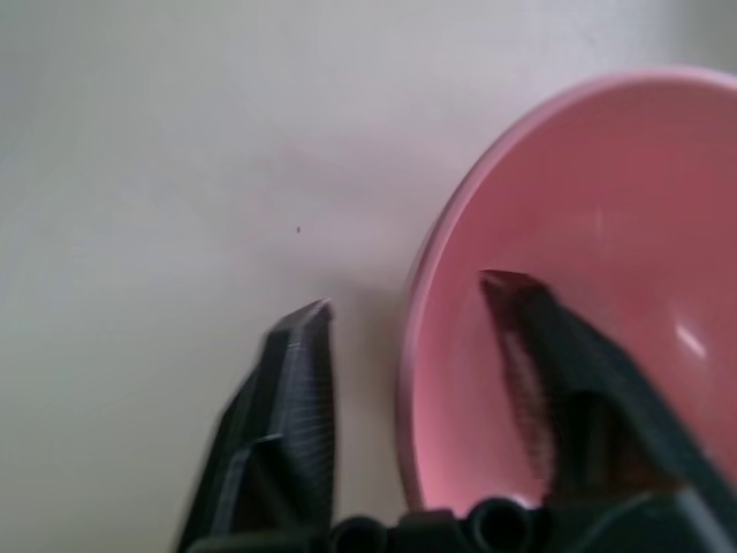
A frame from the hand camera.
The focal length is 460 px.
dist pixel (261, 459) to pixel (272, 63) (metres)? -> 0.117
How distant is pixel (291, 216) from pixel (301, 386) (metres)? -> 0.070
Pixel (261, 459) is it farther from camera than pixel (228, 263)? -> No
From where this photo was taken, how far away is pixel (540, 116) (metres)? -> 0.081
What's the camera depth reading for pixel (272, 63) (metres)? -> 0.138
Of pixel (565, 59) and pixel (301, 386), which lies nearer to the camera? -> pixel (301, 386)
